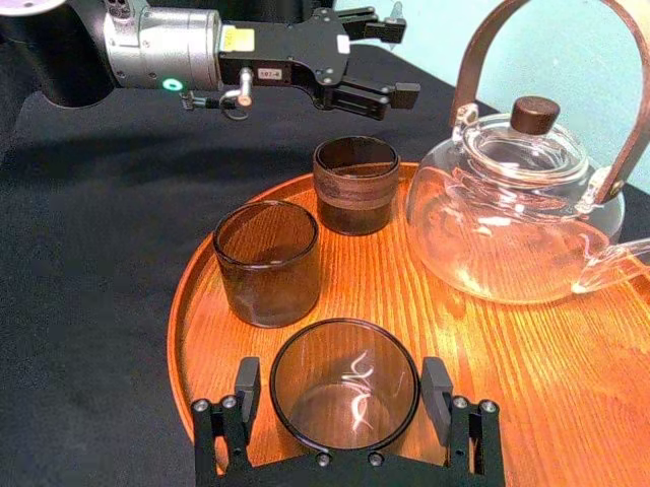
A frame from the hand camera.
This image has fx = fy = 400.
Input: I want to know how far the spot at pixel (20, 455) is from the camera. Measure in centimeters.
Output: 21.2
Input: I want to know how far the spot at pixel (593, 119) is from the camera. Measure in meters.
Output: 0.422
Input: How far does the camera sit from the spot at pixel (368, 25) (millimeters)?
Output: 335
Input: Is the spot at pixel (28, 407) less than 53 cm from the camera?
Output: Yes.
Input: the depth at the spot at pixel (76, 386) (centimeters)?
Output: 24.2
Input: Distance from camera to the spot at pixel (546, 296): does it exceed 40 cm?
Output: No.
